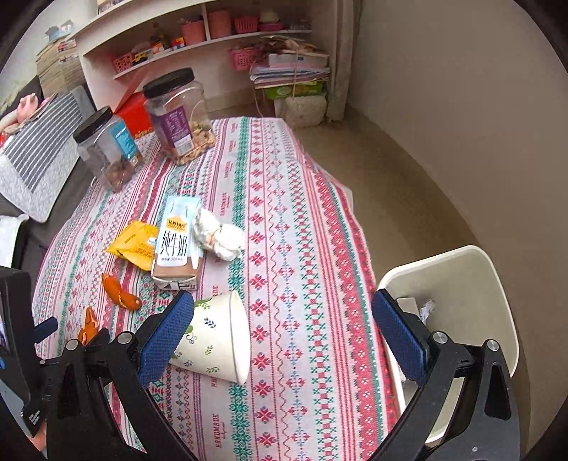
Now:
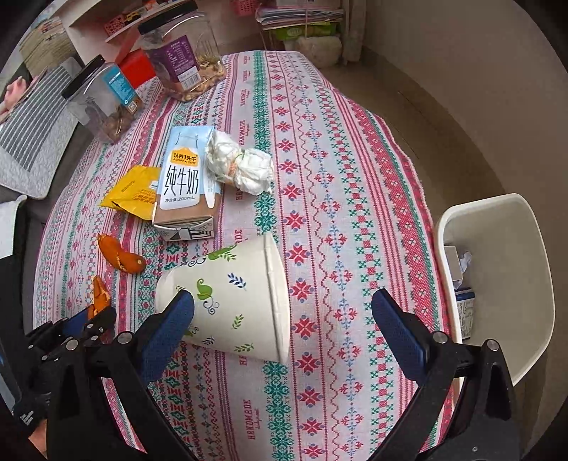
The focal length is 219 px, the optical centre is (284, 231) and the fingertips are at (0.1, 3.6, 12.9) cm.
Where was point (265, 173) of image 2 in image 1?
[237, 244]
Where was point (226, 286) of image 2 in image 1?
[202, 326]
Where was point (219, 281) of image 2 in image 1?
[198, 322]
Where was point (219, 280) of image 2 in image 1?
[198, 321]
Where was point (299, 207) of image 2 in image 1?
[262, 272]
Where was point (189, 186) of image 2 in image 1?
[179, 249]
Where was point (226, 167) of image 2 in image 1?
[207, 238]
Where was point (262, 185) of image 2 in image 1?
[234, 253]
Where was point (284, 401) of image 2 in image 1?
[244, 417]
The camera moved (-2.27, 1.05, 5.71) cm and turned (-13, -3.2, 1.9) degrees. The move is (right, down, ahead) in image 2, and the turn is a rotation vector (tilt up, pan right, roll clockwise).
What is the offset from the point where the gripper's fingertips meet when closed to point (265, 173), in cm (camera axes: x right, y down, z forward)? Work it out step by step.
Match in image 1: (237, 244)
Lens distortion: too large to triangulate
Depth ≈ 17.0 cm
Right of the camera ≈ -1.5 cm
Down from the camera ≈ -4.7 cm
From the fingertips = (right, down, depth) - fingertips = (-1.5, -4.7, 17.0) - (0.1, 3.6, 12.9) = (-1.6, -8.3, 4.1) cm
Between the fingers? no
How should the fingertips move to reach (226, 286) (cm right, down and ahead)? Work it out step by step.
Match in image 1: (202, 326)
Lens distortion: too large to triangulate
Depth ≈ 11.7 cm
Right of the camera ≈ -3.3 cm
Down from the camera ≈ 3.1 cm
From the fingertips = (right, down, depth) - fingertips = (-3.3, 3.1, 11.7) - (0.1, 3.6, 12.9) = (-3.4, -0.5, -1.2) cm
Between the fingers? maybe
